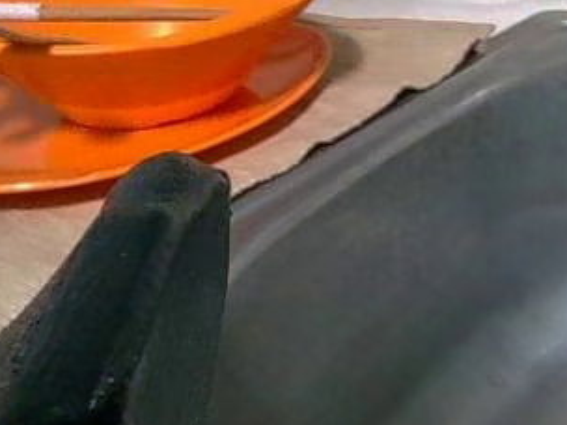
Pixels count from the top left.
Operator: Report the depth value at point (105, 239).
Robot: 7.5 cm
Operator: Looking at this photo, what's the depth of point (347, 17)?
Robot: 49.7 cm
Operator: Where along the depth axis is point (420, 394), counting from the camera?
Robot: 37.2 cm
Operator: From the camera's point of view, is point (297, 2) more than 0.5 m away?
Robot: no
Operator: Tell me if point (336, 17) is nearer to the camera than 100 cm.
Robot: yes
